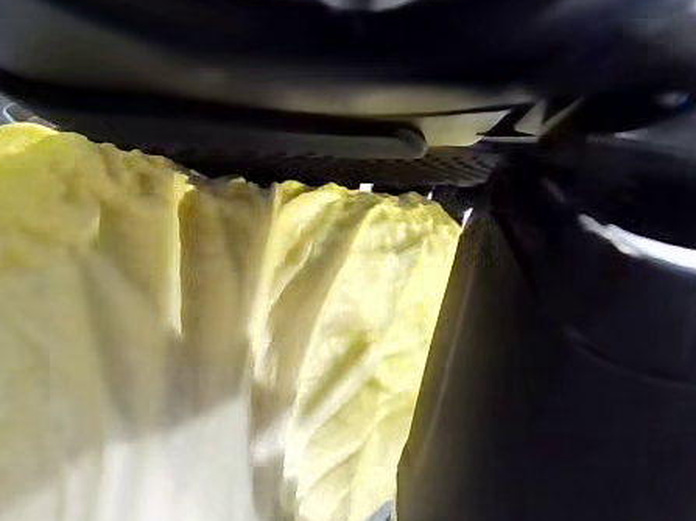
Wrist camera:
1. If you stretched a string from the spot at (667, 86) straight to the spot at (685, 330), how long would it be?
2.6 centimetres.
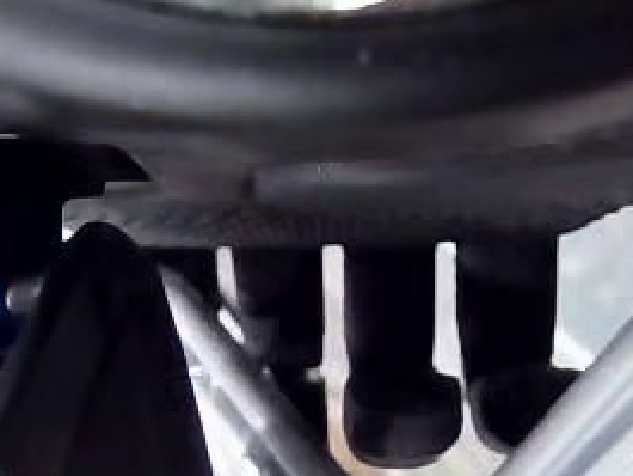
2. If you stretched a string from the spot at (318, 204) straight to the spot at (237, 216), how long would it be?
1.6 centimetres.
